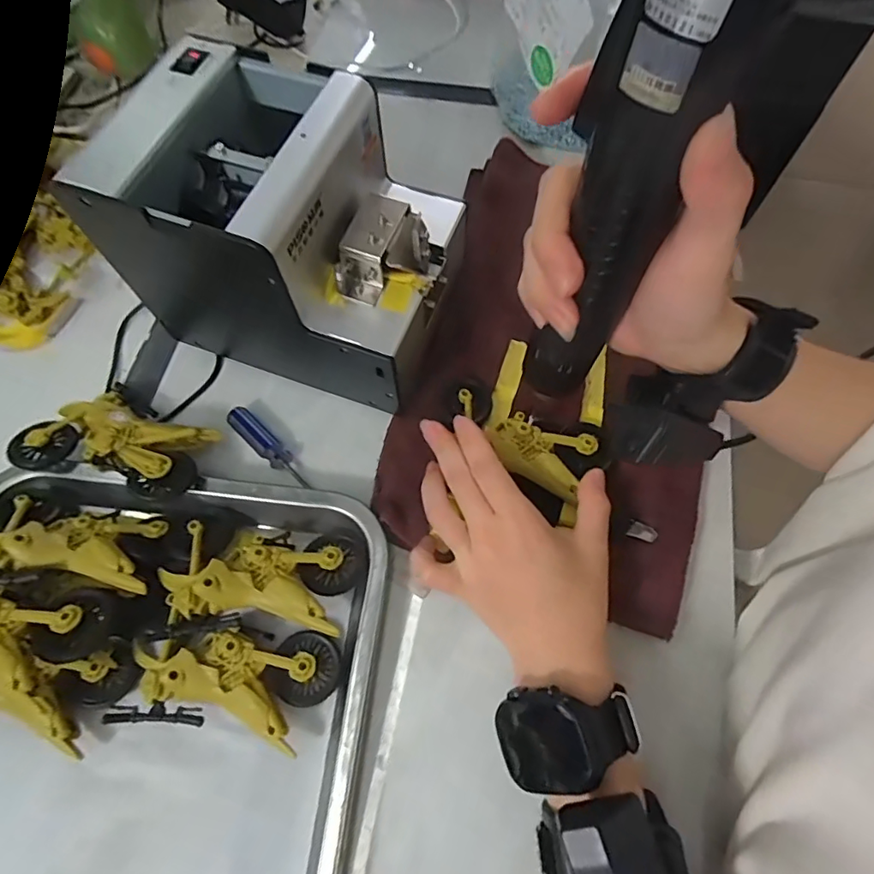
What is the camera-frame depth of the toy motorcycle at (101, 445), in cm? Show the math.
Edges: (10, 441), (198, 483)
Physical size across the view ≈ 12.5 cm
Size in the image = sqrt((198 - 10)^2 + (483 - 441)^2) = 193 px
Focal length ≈ 530 px
Distance from the camera = focal length * physical size / size in the image = 530 * 12.5 / 193 = 34.3 cm
